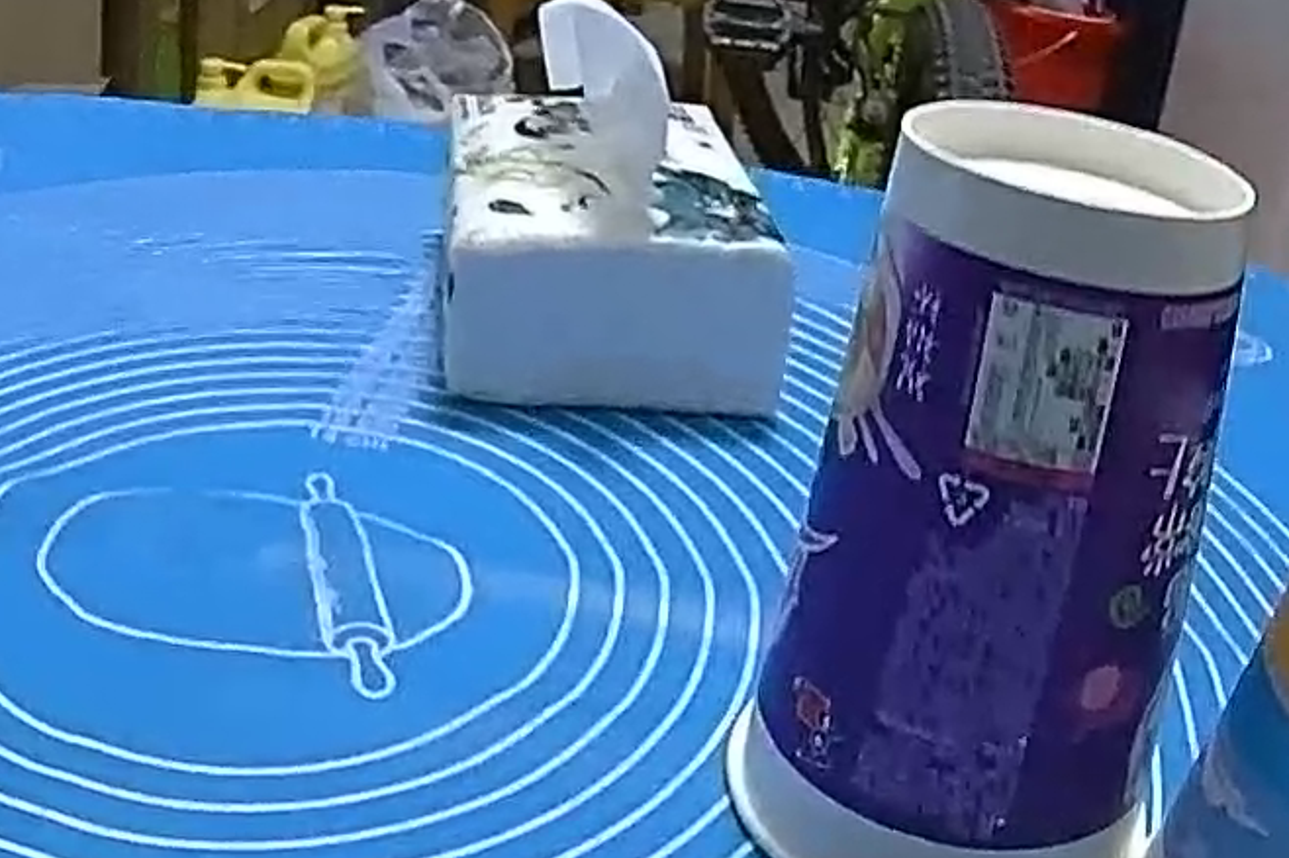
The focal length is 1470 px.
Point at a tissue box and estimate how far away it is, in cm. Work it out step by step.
Pixel: (563, 308)
Endpoints: (444, 245), (792, 264)
Size in pixels = √((792 − 444)² + (264 − 245)²) = 349 px
Actual size ≈ 8.9 cm
Distance = focal length × actual size ÷ size in pixels = 1470 × 8.9 ÷ 349 = 37.5 cm
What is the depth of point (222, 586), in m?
0.308
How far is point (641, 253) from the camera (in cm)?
36.1
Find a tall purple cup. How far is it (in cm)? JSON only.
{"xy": [988, 582], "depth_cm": 21.1}
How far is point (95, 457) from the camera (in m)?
0.348
